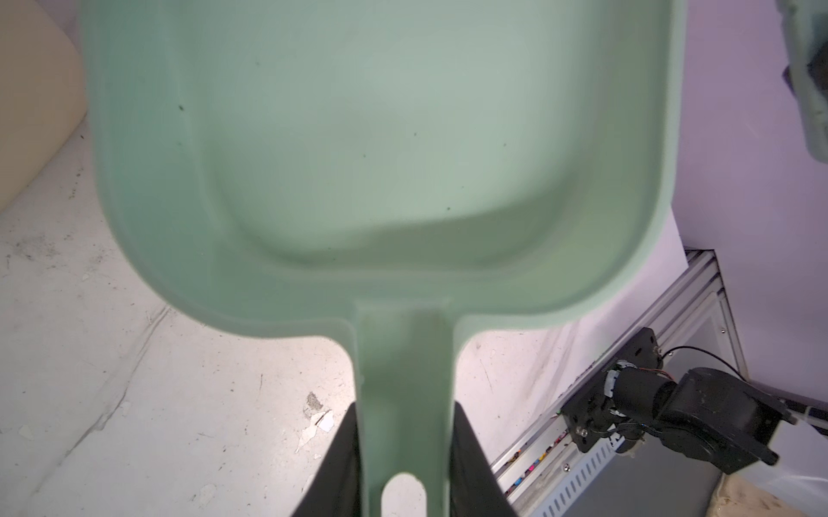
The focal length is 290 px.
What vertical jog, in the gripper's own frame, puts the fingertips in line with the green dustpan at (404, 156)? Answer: You'd move 72 mm up.
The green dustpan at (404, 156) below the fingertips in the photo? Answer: No.
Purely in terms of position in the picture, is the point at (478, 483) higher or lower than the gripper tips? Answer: The point at (478, 483) is lower in the picture.
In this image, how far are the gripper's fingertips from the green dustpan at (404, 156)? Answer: 80 mm from the fingertips.
